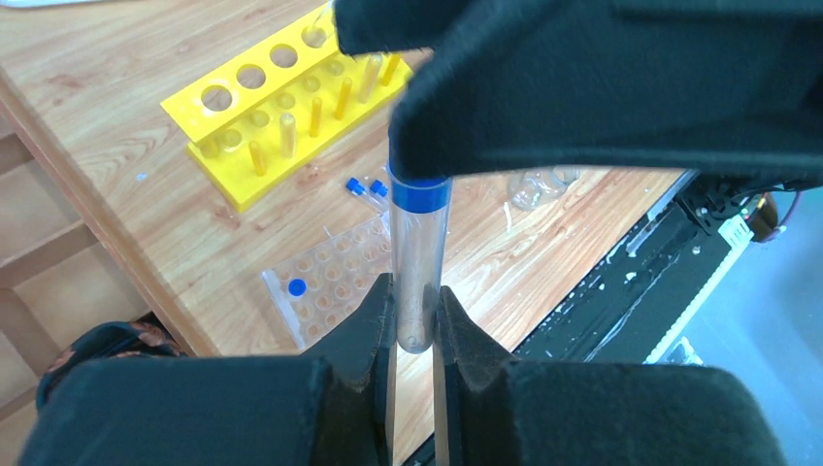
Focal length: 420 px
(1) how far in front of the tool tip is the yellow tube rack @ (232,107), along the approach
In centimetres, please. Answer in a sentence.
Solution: Depth-wise, along the approach, the yellow tube rack @ (232,107) lies in front of the fingers by 19.6cm.
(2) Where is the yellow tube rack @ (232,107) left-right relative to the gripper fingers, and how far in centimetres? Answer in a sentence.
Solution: Lining my fingers up with the yellow tube rack @ (232,107) takes a sideways move of 14.5cm to the left.
